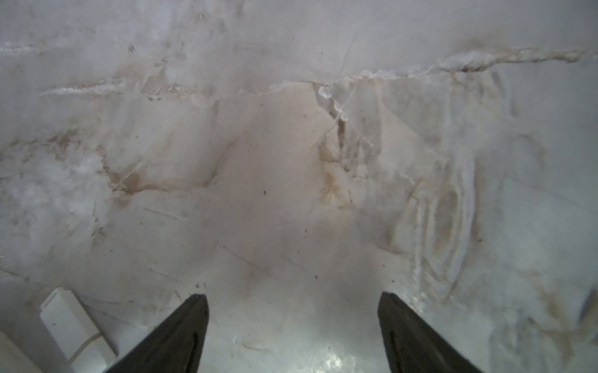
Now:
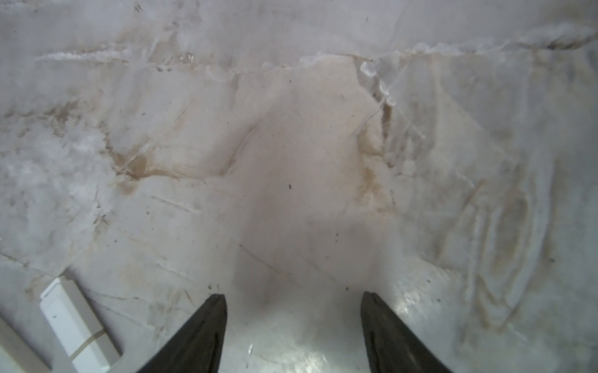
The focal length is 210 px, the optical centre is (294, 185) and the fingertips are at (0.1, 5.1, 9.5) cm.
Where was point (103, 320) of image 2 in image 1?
[99, 324]
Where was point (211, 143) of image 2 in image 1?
[196, 159]
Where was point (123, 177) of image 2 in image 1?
[119, 193]
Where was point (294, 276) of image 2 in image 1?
[270, 270]
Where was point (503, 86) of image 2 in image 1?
[431, 101]
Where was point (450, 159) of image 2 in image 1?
[394, 162]
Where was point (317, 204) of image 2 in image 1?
[288, 206]
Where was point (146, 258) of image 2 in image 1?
[139, 264]
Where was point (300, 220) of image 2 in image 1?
[274, 221]
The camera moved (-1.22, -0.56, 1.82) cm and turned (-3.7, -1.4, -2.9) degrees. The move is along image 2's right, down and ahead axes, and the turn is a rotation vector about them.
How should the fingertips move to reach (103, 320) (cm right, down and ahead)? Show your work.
Same point in image 1: (99, 324)
Lens distortion: small
With the camera's turn undone = (99, 324) rotated by (3.7, 1.4, 2.9) degrees = (109, 293)
Shift in y = 293 - 320 = -27 px
Pixels from centre = 293 - 185 = 108 px
Depth = (focal length * move down - pixels from centre * move ahead) / shift = (210 * (-0.56) - 108 * 1.82) / (-27) = (-117.6 - 196.56) / (-27) = -314.16 / (-27) = 11.6 cm
Right of the camera ≈ -10.6 cm
Down from the camera ≈ 7.0 cm
From the fingertips = (right, down, depth) - fingertips = (-10.6, 7.0, 11.6) - (0.1, 5.1, 9.5) = (-10.7, 1.9, 2.1) cm
Would closing now pinch that exact spot? no
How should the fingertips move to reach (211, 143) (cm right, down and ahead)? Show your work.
Same point in image 1: (196, 159)
Lens distortion: small
With the camera's turn undone = (196, 159) rotated by (3.7, 1.4, 2.9) degrees = (203, 141)
Shift in x = 203 - 211 = -8 px, too small to triangulate
Depth by eye ≈ 11.2 cm
Right of the camera = (x - centre x) * depth / focal length = (211 - 294) * 11.2 / 210 = -4.4 cm
Down from the camera = (y - centre y) * depth / focal length = (143 - 185) * 11.2 / 210 = -2.2 cm
From the fingertips = (right, down, depth) - fingertips = (-4.4, -2.2, 11.2) - (0.1, 5.1, 9.5) = (-4.5, -7.3, 1.7) cm
Would closing now pinch that exact spot? no
